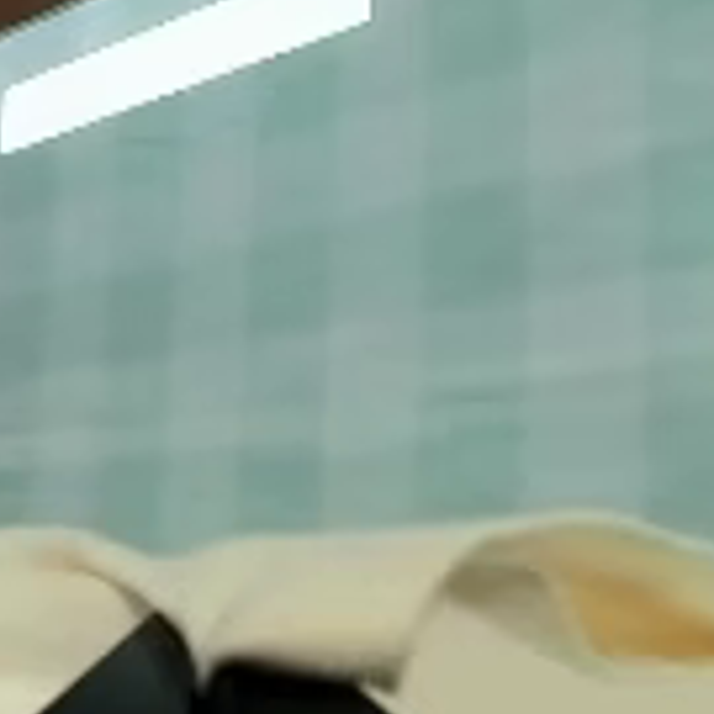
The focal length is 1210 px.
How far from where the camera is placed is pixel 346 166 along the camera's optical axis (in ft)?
1.523

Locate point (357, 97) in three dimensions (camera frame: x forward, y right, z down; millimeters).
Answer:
(468, 0, -99)

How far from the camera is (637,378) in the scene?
0.385 meters

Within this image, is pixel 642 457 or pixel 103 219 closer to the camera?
pixel 642 457

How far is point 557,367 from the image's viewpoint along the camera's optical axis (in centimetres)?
40.0

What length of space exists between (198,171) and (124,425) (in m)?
0.111

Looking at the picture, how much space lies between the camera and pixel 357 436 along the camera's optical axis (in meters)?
0.436

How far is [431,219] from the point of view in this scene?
438mm

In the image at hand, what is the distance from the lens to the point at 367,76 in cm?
46.8

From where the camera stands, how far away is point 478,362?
1.365 ft

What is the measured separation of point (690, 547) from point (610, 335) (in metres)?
0.069

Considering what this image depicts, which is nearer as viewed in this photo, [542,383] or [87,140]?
[542,383]

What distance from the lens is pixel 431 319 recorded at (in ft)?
1.409

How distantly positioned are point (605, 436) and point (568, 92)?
0.386 ft

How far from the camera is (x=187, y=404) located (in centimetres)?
48.4

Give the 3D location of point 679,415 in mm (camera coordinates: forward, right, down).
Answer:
(375, 95, 17)

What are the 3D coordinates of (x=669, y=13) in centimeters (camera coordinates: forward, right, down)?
(40.6, 9.8, -10.9)

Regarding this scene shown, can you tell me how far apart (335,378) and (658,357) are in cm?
11.8

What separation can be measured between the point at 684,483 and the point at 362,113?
7.32 inches

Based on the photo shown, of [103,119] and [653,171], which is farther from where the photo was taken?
[103,119]

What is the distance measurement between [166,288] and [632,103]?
0.655ft
